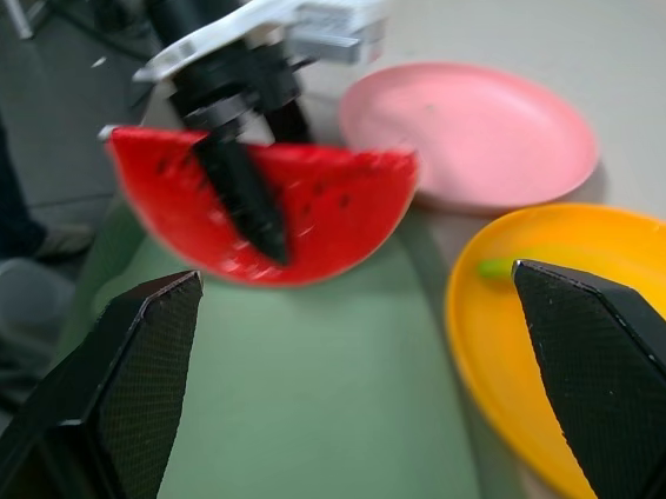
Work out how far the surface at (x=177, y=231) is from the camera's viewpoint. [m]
Roughly 0.242 metres from the viewpoint.
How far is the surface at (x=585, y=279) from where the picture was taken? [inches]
Looks like 3.3 inches.
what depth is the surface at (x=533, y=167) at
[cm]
Around 34.5 centimetres.
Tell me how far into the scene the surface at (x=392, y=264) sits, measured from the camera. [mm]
About 277 millimetres from the camera.
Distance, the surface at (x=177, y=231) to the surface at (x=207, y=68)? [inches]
roughly 3.3 inches
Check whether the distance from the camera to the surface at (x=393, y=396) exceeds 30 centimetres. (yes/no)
no
